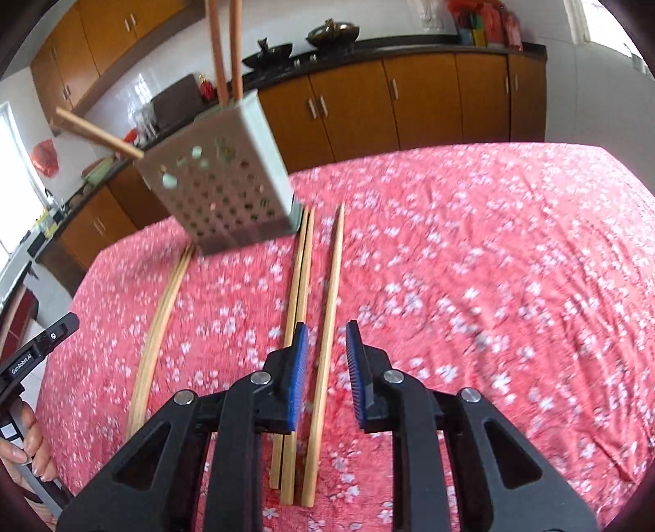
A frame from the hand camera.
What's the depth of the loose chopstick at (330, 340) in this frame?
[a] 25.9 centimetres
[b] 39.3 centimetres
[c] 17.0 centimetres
[c] 17.0 centimetres
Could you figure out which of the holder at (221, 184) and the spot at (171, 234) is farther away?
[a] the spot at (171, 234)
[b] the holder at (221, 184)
[a] the spot at (171, 234)
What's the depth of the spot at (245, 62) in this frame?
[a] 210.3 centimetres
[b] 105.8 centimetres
[b] 105.8 centimetres
